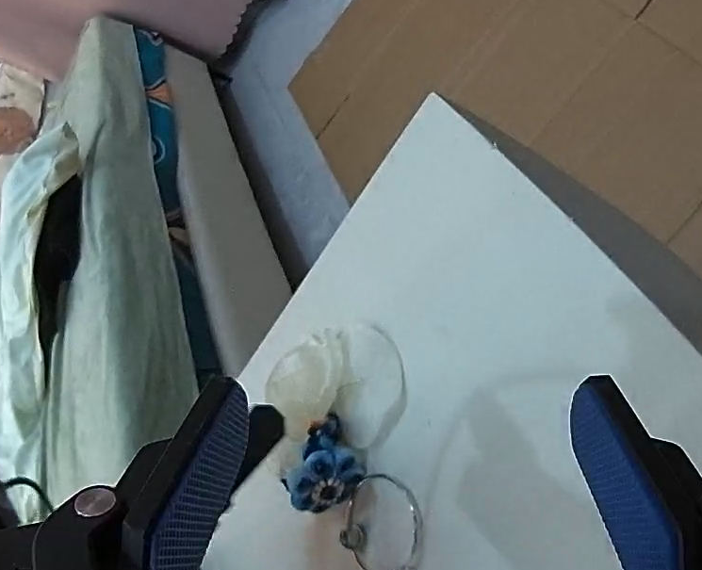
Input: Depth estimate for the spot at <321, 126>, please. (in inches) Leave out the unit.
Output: 46
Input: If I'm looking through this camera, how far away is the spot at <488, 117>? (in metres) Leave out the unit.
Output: 0.83
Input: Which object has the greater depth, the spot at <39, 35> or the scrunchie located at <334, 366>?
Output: spot at <39, 35>
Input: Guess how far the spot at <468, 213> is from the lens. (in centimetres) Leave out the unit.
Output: 25
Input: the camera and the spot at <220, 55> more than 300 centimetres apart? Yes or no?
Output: no
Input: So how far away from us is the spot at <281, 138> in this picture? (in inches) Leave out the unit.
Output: 51
